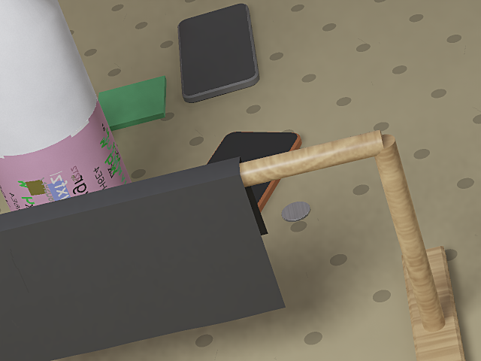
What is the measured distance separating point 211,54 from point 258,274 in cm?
45.1

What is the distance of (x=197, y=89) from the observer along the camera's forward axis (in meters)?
1.301

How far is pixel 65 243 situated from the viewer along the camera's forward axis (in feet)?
3.005

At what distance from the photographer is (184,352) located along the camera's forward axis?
103.5cm

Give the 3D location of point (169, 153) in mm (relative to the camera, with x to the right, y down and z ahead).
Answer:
(-59, -22, 1246)

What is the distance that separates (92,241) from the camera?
36.02 inches

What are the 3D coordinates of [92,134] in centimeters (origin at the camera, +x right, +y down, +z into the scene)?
(-10.1, -3.1, 102.2)

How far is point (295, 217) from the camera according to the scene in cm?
112.1

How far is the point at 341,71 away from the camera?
4.174 ft

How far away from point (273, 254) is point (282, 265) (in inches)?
0.65

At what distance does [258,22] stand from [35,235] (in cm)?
52.4

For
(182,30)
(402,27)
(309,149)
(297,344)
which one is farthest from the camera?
(182,30)

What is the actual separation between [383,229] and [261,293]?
6.95 inches

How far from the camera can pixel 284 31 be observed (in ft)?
4.446

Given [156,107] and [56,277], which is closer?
[56,277]

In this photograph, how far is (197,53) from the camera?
135.3 cm

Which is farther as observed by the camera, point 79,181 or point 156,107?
point 156,107
